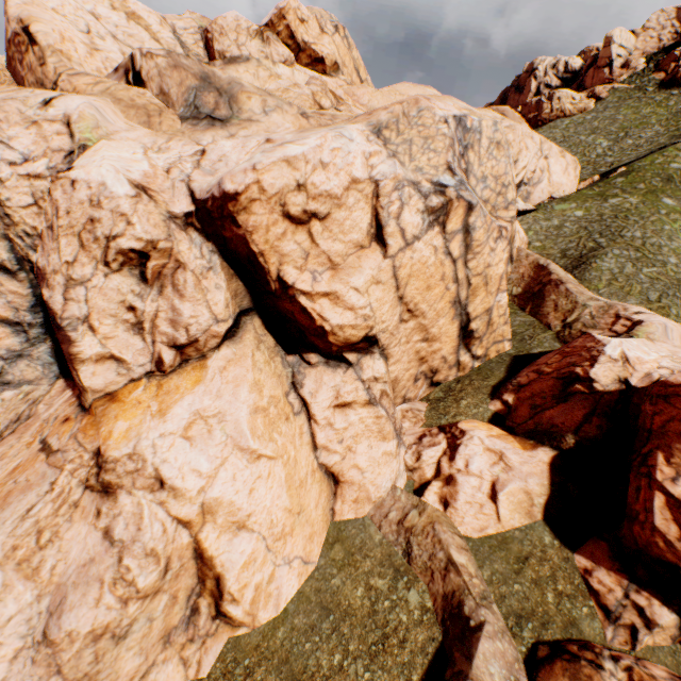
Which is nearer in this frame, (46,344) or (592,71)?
(46,344)

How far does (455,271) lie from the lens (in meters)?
17.9

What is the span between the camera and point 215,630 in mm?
12016

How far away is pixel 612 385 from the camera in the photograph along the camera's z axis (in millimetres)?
16578

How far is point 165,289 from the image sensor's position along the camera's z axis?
1416 centimetres

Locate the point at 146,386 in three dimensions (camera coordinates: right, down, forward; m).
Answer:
(-8.31, 1.98, 14.58)

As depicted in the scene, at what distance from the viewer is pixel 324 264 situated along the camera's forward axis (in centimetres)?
1491

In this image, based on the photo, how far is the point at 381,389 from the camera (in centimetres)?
1659

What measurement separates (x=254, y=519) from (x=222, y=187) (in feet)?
41.7

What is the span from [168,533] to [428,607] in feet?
31.7

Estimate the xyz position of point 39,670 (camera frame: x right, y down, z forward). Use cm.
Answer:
(-863, 948, 977)

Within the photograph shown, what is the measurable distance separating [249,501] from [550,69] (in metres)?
104

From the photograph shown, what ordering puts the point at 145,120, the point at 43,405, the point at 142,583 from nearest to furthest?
1. the point at 142,583
2. the point at 43,405
3. the point at 145,120

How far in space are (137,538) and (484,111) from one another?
145ft

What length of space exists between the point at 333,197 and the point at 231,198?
4.18m

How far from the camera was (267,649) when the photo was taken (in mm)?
11844

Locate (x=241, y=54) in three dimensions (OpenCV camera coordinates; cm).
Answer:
(-850, -2441, 2909)

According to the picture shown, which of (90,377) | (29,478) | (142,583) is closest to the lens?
(142,583)

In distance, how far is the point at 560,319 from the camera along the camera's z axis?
2386 cm

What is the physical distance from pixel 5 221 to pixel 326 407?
17.7m

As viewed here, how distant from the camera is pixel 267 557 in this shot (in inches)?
514

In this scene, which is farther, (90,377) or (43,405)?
(43,405)

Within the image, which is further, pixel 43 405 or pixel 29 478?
pixel 43 405
